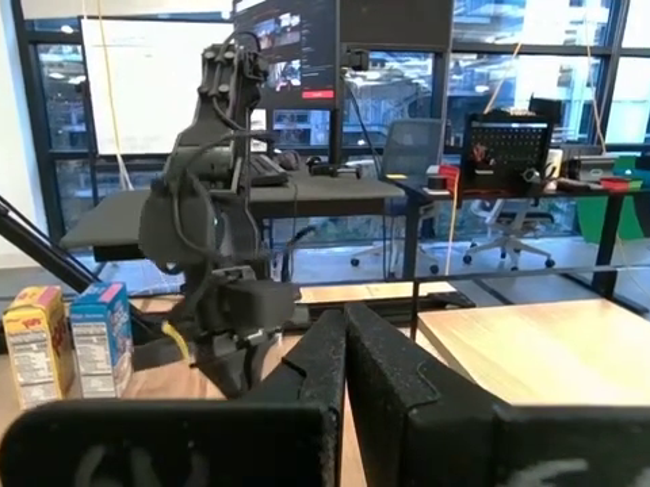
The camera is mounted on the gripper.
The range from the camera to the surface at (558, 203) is 365 centimetres.
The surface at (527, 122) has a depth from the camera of 239 centimetres.
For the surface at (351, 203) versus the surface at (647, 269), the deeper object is the surface at (647, 269).
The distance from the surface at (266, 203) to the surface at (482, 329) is 73 centimetres.
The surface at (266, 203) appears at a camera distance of 103 centimetres.
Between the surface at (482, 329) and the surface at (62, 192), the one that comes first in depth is the surface at (482, 329).
